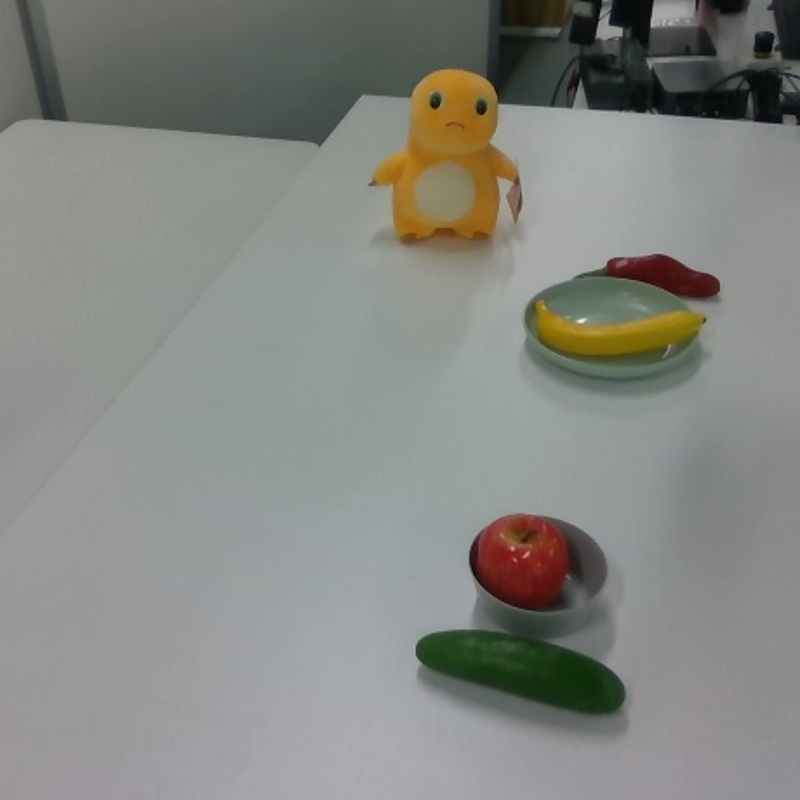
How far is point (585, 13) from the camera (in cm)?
90.8
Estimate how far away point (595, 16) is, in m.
0.911
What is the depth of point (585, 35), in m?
0.916
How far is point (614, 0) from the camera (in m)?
0.987
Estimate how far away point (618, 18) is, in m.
0.991
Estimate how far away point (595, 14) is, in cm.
91.0
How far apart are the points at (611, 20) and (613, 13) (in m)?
0.006
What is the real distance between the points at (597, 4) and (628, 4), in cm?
9.4
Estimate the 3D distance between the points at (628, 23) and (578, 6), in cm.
10.5
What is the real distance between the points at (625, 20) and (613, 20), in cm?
1.2
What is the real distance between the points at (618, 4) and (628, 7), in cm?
1.1
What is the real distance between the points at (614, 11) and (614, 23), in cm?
1.1
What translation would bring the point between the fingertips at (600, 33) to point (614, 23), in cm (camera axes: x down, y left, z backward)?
-2.0, -2.2, -3.2
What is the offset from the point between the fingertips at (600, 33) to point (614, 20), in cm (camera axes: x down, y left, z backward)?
-2.3, -2.2, -3.1
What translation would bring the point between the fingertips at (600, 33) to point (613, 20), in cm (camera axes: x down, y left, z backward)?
-2.3, -2.0, -3.2
